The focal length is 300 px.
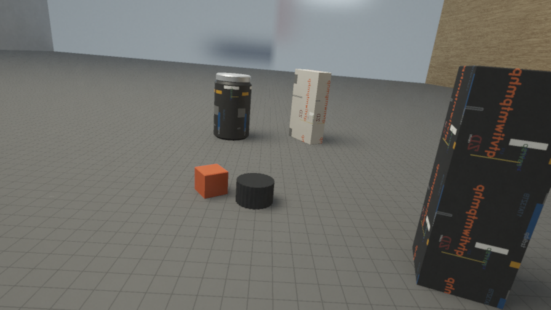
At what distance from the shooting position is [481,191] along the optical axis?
0.248 meters

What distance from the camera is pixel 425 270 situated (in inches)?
11.07

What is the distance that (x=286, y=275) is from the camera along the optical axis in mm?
285

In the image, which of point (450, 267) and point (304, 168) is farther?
point (304, 168)

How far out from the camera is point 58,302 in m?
0.234

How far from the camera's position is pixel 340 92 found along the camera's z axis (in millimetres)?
2104

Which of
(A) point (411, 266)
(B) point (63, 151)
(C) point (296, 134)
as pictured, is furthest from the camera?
(C) point (296, 134)

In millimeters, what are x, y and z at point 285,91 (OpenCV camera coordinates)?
(58, -382, 1835)

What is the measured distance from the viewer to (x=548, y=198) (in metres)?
0.530

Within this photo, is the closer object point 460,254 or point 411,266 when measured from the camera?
point 460,254

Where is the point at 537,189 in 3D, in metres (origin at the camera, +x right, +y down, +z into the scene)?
(0.202, 0.027, 0.234)

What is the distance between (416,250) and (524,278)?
110 mm

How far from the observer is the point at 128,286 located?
0.256m

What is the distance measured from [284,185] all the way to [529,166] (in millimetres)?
315

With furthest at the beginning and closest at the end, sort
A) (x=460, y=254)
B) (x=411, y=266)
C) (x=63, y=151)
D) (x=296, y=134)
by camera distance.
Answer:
(x=296, y=134) > (x=63, y=151) > (x=411, y=266) > (x=460, y=254)

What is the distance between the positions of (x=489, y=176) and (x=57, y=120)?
2.881 ft

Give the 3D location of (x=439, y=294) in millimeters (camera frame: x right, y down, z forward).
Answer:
(151, 128, 279)

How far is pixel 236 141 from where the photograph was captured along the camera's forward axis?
0.710 meters

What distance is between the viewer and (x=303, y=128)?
749 millimetres

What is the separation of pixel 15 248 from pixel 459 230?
40.8cm

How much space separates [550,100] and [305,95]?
1.758 feet

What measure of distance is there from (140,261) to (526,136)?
13.46 inches
